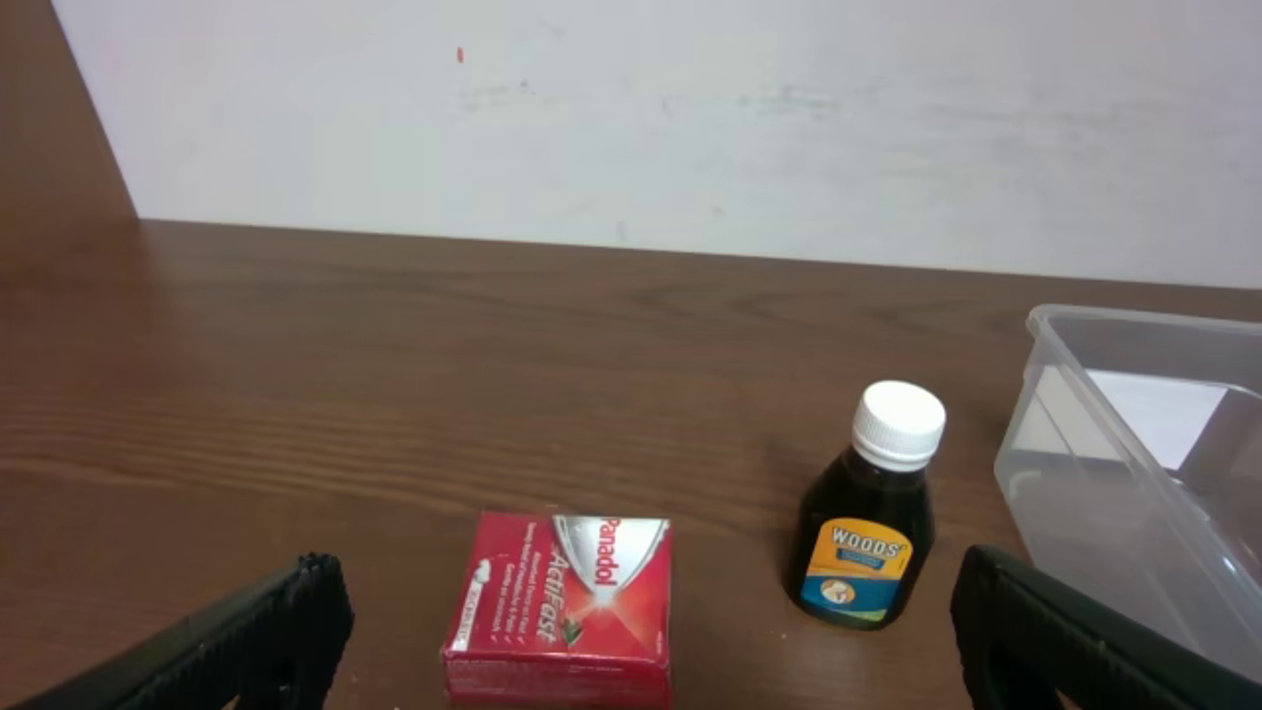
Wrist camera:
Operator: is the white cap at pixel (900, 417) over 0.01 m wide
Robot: yes
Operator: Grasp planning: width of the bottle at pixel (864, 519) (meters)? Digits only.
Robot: 0.048
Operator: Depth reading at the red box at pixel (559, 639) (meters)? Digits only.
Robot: 0.238
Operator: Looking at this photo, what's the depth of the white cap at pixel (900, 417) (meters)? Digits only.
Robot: 0.229
